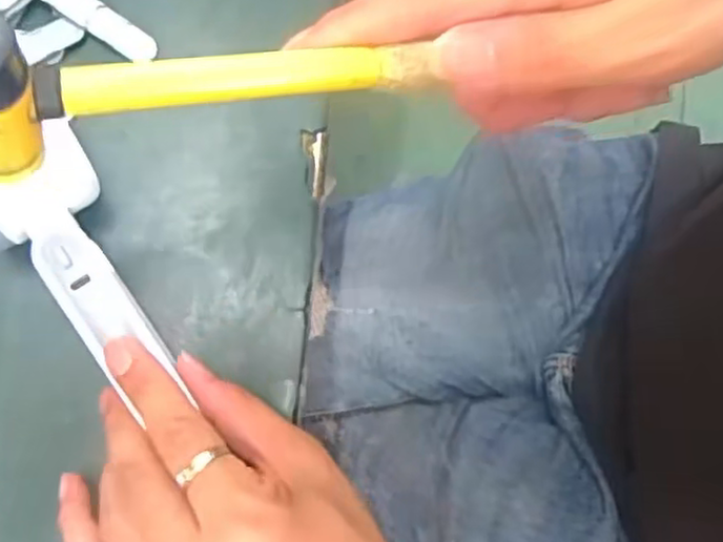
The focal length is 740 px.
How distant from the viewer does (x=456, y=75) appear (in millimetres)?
231

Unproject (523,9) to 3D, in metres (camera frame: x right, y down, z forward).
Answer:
(0.048, -0.079, 0.229)

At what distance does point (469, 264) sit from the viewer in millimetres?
450

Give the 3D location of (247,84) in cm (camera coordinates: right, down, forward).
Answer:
(-3.5, -5.6, 22.2)

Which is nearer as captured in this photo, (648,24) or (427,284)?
(648,24)

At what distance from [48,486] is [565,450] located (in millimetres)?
287

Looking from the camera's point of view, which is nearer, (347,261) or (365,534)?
(365,534)

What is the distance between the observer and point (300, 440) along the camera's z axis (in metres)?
0.290

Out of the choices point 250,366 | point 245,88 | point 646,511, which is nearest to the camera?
point 245,88

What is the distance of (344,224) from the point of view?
0.472m

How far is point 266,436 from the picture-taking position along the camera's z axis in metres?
0.285

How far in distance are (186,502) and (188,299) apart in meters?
0.106

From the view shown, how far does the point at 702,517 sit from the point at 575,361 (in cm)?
12.4

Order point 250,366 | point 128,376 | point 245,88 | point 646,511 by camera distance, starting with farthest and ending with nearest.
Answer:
point 646,511, point 250,366, point 128,376, point 245,88

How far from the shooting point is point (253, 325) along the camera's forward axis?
333mm

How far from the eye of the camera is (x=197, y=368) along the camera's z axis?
0.971 ft

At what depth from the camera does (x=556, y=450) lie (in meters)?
0.446

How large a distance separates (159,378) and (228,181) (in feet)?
0.372

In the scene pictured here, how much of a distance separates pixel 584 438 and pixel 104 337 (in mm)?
290

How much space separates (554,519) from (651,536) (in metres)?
0.049

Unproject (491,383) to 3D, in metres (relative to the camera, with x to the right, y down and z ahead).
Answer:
(0.082, 0.072, 0.482)

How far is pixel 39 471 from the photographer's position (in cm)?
31.3

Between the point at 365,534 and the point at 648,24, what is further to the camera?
the point at 365,534
